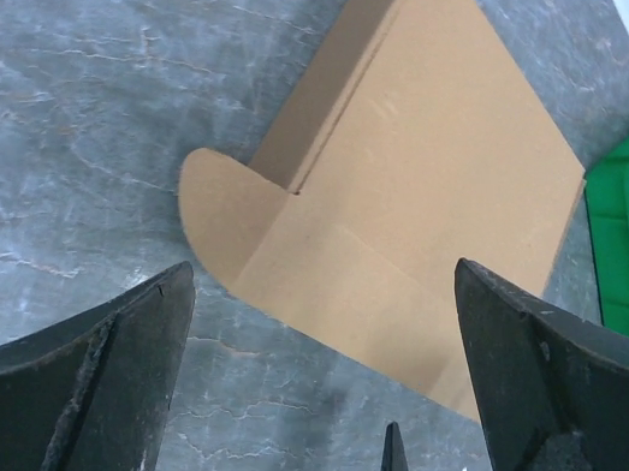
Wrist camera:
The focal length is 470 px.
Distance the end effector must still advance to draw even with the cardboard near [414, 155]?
That'd be 128 millimetres.
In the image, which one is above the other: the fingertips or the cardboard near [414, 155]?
In the image, the cardboard near [414, 155] is above the fingertips.
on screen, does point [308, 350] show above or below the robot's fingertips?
In the camera image, point [308, 350] is below the robot's fingertips.
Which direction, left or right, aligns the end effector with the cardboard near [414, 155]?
Hmm, right.
